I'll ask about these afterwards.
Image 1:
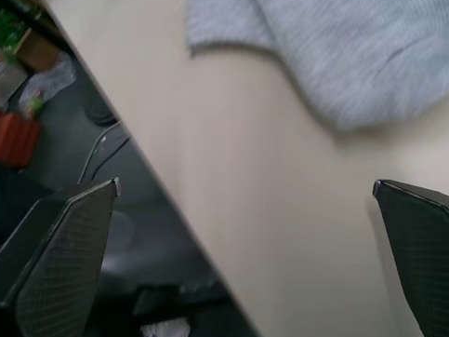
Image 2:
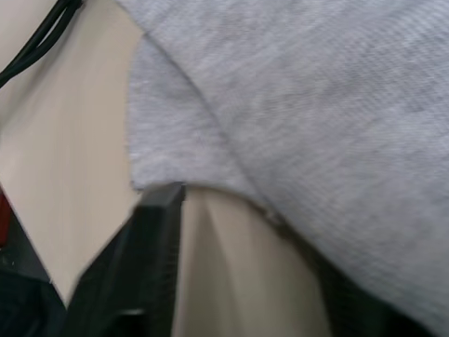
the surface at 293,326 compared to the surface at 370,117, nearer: surface at 370,117
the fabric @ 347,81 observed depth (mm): 69
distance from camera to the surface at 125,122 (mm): 152
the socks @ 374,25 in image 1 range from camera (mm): 123
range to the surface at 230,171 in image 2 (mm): 99
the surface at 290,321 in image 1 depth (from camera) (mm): 108
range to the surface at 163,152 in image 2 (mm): 110
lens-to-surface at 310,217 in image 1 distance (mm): 117
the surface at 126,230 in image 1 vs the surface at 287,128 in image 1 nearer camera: surface at 287,128 in image 1
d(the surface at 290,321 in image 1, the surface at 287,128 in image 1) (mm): 66
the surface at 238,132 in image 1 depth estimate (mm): 148
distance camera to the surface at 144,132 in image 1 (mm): 179
